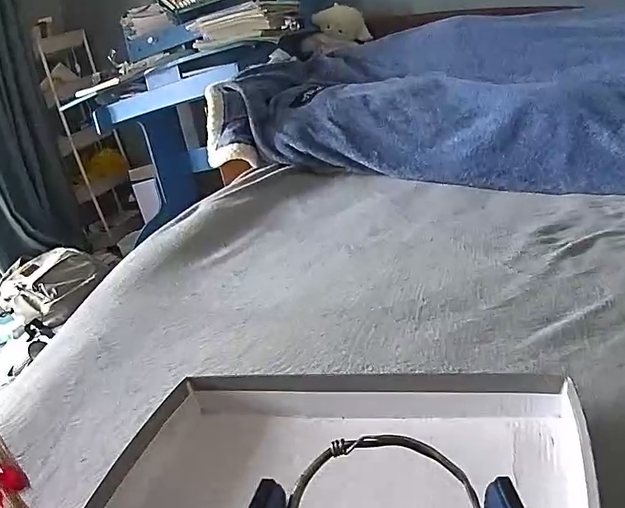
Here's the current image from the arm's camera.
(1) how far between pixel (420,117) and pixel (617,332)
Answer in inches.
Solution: Just about 25.7 inches.
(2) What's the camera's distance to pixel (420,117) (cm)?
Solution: Depth: 94.1 centimeters.
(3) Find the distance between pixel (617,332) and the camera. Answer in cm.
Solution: Its depth is about 37.8 centimeters.
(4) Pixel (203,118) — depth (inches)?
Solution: 81.5 inches.
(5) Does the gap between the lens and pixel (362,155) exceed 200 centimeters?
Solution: no
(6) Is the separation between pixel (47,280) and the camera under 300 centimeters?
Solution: yes
